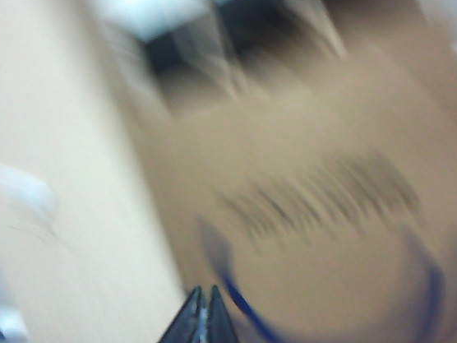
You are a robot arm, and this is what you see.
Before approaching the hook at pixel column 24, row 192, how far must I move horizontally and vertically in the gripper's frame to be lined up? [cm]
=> It's 19.6 cm left and 13.7 cm down.
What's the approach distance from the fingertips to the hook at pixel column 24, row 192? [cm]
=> Approximately 20.6 cm.
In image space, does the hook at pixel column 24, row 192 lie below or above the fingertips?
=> The hook at pixel column 24, row 192 appears above the fingertips in the photo.
